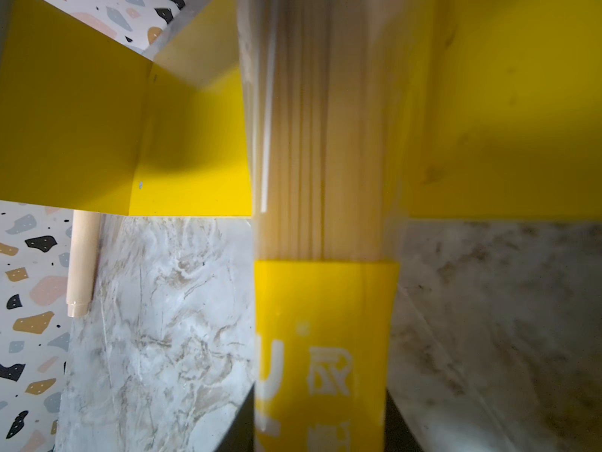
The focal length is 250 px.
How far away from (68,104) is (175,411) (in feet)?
1.049

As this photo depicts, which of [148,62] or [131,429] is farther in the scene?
[148,62]

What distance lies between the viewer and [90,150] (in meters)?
0.313

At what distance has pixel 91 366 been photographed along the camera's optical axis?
41.8cm

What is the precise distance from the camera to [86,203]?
0.313 metres

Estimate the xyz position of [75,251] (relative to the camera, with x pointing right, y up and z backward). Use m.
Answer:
(-0.362, -0.038, -0.436)

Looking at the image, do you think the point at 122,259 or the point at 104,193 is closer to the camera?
the point at 104,193

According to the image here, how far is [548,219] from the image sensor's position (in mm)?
82

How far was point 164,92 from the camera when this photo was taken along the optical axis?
308mm

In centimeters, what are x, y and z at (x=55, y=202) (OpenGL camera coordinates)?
(-26.6, 2.4, -29.5)

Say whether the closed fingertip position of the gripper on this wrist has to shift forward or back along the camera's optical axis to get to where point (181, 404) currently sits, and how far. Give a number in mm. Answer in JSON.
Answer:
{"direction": "forward", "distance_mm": 137}

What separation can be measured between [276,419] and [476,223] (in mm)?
95

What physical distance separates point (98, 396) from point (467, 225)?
506mm

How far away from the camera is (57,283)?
0.577 metres

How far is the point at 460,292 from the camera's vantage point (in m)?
0.099

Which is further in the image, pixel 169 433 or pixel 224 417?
pixel 169 433

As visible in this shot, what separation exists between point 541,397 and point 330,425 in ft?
0.264

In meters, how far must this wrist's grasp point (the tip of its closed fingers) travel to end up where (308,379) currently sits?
0.045

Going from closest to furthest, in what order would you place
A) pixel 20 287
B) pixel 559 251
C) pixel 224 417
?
pixel 559 251, pixel 224 417, pixel 20 287

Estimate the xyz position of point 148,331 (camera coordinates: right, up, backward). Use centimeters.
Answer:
(-16.6, -10.9, -29.3)

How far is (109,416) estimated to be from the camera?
344 millimetres

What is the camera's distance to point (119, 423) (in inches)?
12.62

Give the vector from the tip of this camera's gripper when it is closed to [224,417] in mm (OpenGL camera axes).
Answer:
(-60, -80, -95)

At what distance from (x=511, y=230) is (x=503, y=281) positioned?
0.018 m

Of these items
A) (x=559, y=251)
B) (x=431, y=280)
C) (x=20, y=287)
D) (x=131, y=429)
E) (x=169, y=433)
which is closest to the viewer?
(x=559, y=251)

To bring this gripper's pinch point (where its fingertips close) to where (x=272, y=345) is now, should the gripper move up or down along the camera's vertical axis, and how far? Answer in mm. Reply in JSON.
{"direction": "up", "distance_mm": 25}
